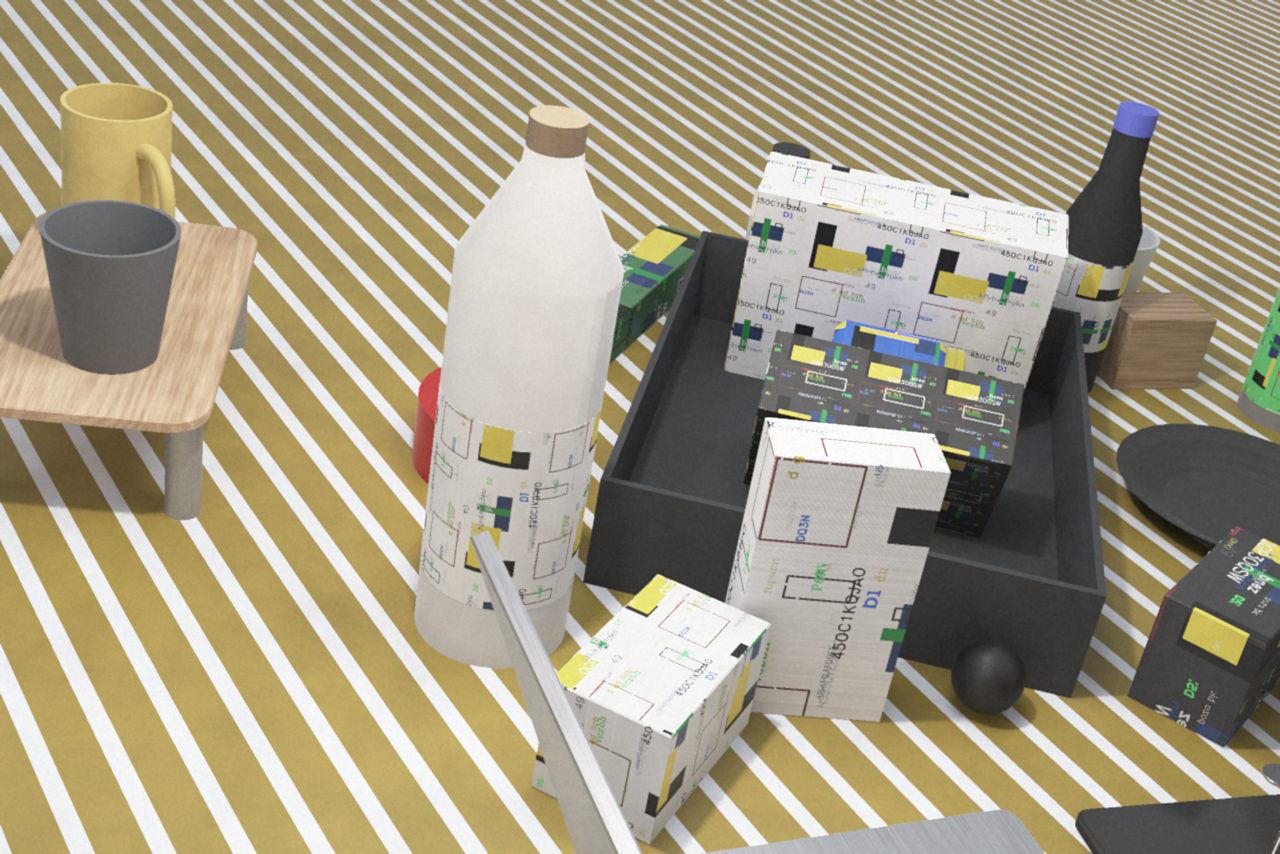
Tell me the depth offset from the box at [835, 560] to the spot at pixel [217, 290]. Report lengths in centimeters.

22.1 centimeters

Of the two, the spot at pixel [447, 452] and the block at [1156, 342], which is closest to the camera?

the spot at pixel [447, 452]

Less than 200 centimeters from the camera: is that where the spot at pixel [75, 168] is? Write 1 for yes and 0 for no.

1

